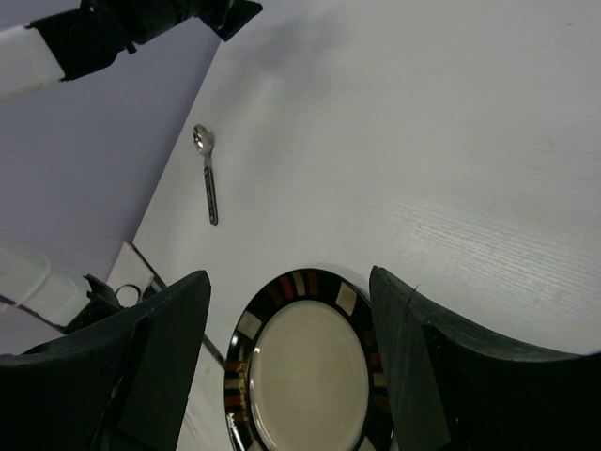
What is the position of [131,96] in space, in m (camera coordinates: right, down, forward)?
(-0.334, -0.258, 0.721)

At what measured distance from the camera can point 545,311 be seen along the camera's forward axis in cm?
25.7

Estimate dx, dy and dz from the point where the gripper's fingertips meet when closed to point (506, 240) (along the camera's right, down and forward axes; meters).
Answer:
(0.164, -0.010, 0.138)

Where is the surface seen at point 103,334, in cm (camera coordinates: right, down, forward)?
(-4.5, 2.4, 8.3)

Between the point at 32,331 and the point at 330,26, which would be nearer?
the point at 330,26

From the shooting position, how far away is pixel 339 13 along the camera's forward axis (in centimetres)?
51.0

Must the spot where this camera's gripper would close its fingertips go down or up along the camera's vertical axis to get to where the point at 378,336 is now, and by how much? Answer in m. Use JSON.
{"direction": "down", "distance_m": 0.020}

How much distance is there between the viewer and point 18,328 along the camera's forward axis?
2.439 feet

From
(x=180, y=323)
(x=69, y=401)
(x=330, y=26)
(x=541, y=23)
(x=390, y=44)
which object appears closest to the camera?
(x=69, y=401)

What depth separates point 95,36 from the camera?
388 millimetres

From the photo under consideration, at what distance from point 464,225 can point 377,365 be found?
14.1 centimetres

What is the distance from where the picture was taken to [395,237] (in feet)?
1.17

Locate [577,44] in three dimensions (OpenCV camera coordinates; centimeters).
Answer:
(21.7, -14.5, 29.0)

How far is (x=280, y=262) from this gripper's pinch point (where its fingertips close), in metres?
0.31

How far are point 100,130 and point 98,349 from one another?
75.8 cm

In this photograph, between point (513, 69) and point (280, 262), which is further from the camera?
point (280, 262)

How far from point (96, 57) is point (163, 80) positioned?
0.37 meters

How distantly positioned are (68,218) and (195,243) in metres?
0.32

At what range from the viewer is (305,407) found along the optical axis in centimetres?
36.4

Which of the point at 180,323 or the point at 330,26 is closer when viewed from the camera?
the point at 180,323

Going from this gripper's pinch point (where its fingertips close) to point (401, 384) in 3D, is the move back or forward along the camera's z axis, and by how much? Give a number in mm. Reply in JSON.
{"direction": "back", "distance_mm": 45}

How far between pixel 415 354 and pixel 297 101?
47.8cm

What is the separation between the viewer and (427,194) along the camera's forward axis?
0.34m

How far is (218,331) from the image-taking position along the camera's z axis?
50.0cm

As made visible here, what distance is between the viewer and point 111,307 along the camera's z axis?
51.4 cm

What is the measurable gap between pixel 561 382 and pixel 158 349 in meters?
0.09

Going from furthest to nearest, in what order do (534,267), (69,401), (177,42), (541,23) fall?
(177,42) → (541,23) → (534,267) → (69,401)
